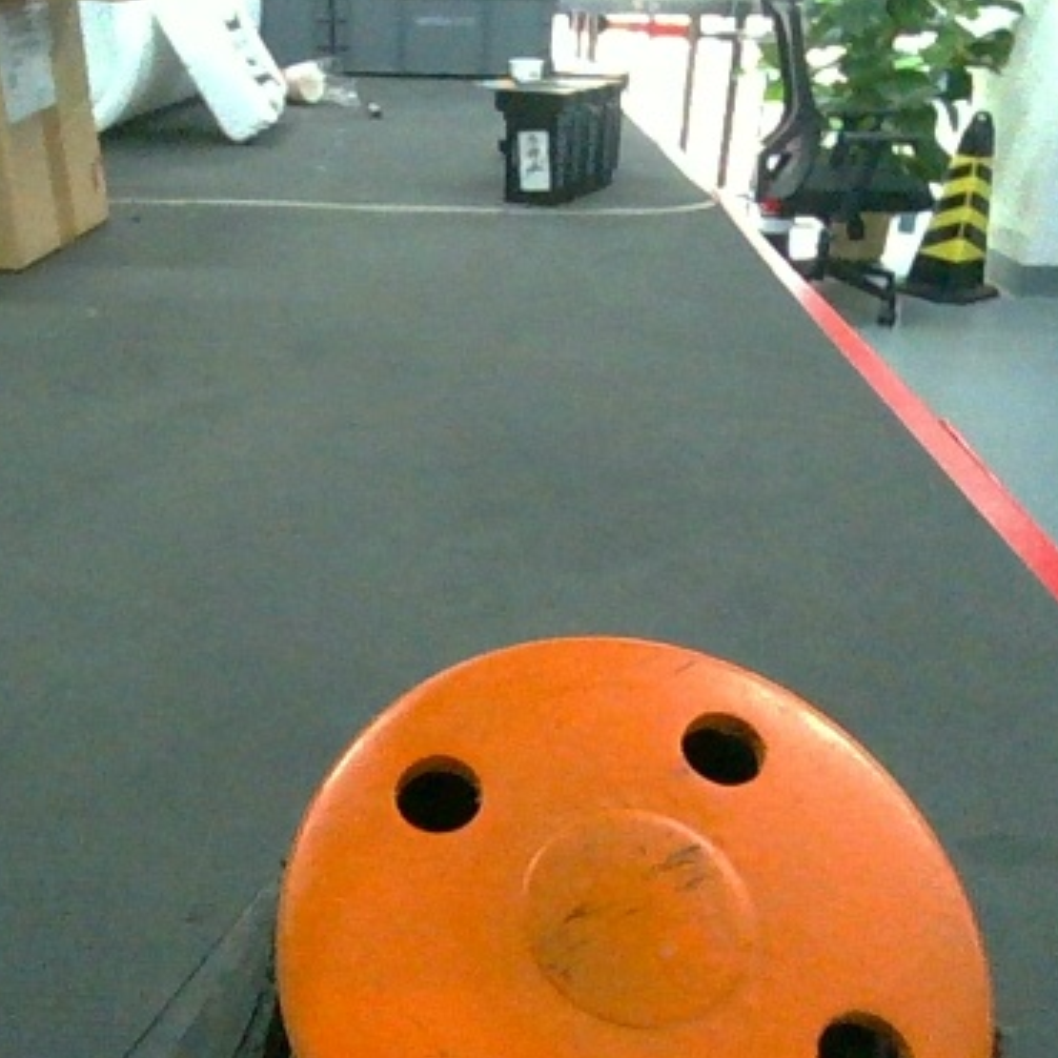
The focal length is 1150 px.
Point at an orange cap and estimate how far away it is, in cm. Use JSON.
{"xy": [633, 965], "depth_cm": 6.9}
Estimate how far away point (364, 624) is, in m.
0.56
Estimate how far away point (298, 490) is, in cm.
69.4
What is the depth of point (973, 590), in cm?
60.1
